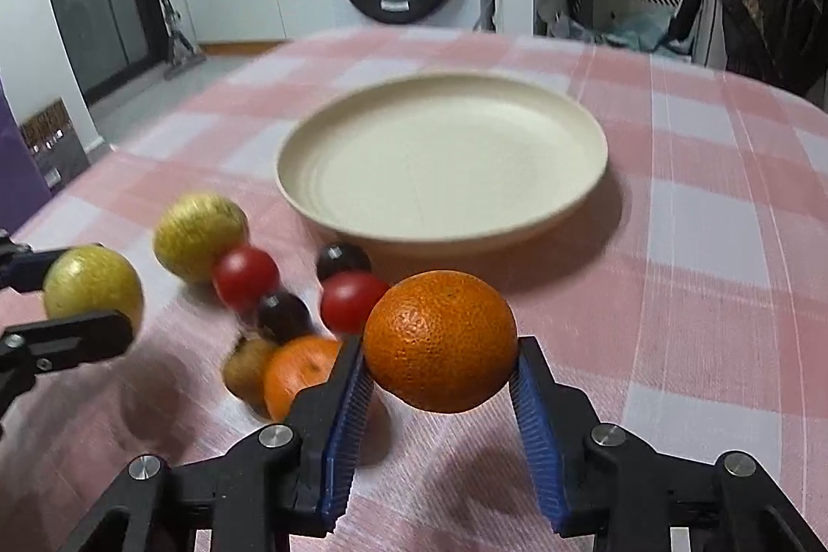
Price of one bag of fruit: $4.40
In the real world, how wide is the round orange mandarin at [441, 351]? Round it.
3 cm
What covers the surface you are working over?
The table is covered with a pink and white checked cloth.
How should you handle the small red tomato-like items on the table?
Grip them gently with light pressure so that their skin doesn't split.
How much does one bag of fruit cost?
One bag of fruit costs $4.40.
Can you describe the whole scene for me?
Two dark grippers are each holding a round fruit above a table, one orange and the other yellowish. More small fruits in red, black, brown, orange and yellow are grouped on the table. A pale, empty plate sits behind them.
